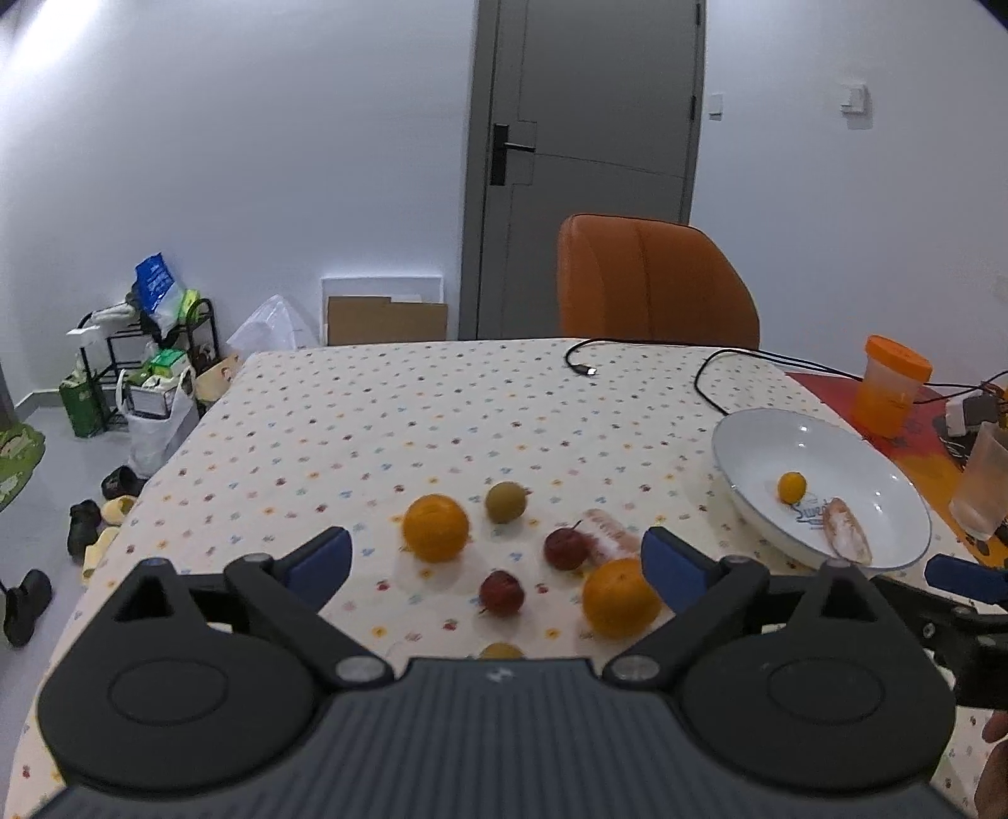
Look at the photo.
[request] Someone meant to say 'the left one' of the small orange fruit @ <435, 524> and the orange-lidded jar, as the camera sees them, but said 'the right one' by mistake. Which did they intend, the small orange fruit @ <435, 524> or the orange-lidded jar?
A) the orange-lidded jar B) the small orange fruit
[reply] B) the small orange fruit
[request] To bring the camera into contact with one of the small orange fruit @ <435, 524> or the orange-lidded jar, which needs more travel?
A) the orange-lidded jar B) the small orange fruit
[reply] A) the orange-lidded jar
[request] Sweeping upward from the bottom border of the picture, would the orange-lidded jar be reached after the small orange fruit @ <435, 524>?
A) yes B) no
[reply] A) yes
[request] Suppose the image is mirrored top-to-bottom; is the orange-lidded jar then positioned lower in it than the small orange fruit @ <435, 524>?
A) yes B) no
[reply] A) yes
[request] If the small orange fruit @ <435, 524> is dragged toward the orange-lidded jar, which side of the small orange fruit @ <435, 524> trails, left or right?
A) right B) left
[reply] B) left
